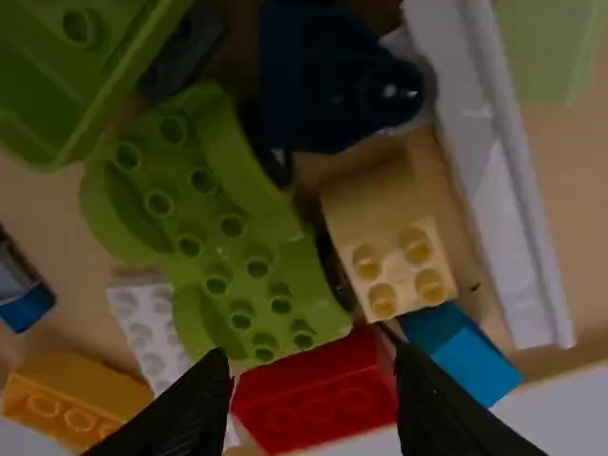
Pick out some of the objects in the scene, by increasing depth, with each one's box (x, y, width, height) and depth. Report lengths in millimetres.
- green toy brick: [496, 0, 112, 104], 80 mm
- white plastic strip: [403, 0, 172, 349], 81 mm
- dark blue toy piece: [260, 4, 166, 150], 86 mm
- green toy brick: [0, 0, 192, 170], 99 mm
- dark blue toy piece: [138, 0, 87, 103], 102 mm
- green toy brick: [81, 83, 271, 283], 108 mm
- blue toy brick: [398, 301, 125, 107], 116 mm
- beige toy brick: [321, 155, 136, 167], 117 mm
- red toy brick: [232, 328, 166, 126], 140 mm
- white toy brick: [106, 276, 133, 173], 145 mm
- dark blue toy piece: [0, 227, 55, 106], 147 mm
- blue toy brick: [0, 284, 55, 49], 147 mm
- orange toy brick: [3, 353, 149, 98], 153 mm

